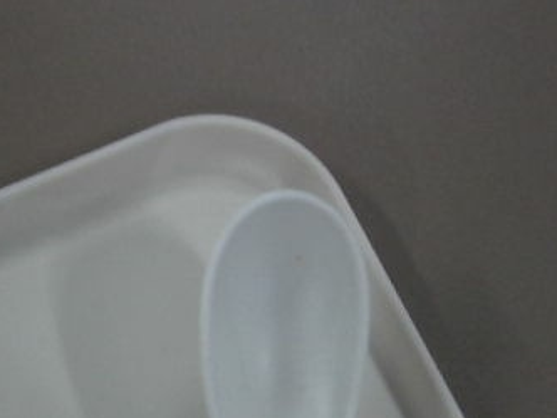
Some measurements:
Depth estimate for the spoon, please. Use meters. 0.183m or so.
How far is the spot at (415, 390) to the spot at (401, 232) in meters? Straight line: 0.042m.
